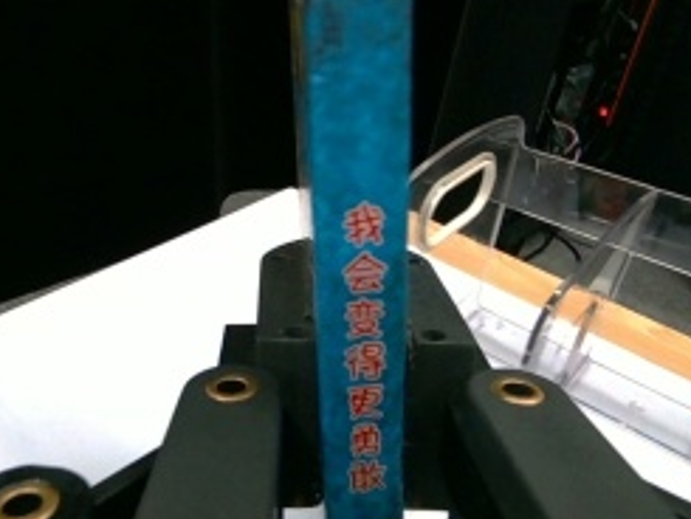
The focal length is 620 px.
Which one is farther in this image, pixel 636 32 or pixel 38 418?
pixel 636 32

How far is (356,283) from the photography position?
63 mm

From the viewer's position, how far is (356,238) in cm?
6.1

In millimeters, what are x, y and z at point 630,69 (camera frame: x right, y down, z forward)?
(814, -548, 1856)

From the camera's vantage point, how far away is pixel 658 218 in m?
0.341

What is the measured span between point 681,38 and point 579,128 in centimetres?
33.1

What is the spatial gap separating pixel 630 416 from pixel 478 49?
1300mm

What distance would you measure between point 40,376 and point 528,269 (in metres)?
0.368

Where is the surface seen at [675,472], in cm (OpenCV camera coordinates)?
(17.4, 11.3, 33.9)

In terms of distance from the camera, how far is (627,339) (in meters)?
0.434

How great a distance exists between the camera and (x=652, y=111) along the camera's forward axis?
73.33 inches

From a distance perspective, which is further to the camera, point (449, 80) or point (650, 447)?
point (449, 80)

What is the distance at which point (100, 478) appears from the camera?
0.300 metres

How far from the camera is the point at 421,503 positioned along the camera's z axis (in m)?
0.084

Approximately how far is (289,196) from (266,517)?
1.720ft

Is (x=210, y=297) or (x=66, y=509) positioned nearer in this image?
(x=66, y=509)

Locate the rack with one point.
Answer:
(667, 331)

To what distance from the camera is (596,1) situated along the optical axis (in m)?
1.767
